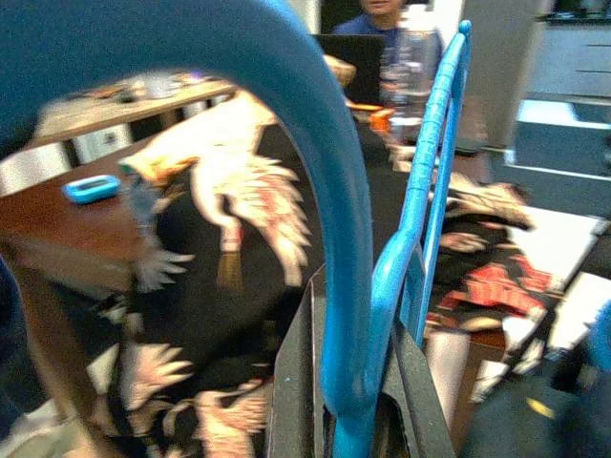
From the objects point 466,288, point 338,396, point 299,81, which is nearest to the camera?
point 299,81

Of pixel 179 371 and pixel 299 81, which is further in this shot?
pixel 179 371

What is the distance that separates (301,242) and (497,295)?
0.557ft

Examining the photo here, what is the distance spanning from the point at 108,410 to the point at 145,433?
0.089 m

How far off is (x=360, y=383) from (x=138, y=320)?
0.357m

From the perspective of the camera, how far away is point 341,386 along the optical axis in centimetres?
6.2

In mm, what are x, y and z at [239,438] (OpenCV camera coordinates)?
(-60, 199, 356)

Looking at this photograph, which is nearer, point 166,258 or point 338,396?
point 338,396

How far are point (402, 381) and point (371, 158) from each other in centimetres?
34.5

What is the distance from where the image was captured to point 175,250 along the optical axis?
349mm

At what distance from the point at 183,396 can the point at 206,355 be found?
0.057 meters

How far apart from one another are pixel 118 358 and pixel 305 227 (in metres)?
0.248

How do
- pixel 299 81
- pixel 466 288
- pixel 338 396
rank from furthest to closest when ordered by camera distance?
pixel 466 288, pixel 338 396, pixel 299 81

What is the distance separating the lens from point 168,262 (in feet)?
1.151

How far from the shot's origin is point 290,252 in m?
0.316

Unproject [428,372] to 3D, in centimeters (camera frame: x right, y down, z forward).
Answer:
(2.4, 2.8, 7.3)

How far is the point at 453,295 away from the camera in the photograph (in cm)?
32.4

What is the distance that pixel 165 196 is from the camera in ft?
1.224

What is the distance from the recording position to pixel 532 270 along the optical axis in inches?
13.70

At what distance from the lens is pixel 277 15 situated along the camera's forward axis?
0.042 meters

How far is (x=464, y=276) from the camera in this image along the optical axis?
334 mm

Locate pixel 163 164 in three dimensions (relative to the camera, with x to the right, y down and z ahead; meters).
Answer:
(-0.142, -0.061, 0.392)

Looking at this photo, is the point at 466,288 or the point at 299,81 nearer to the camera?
the point at 299,81
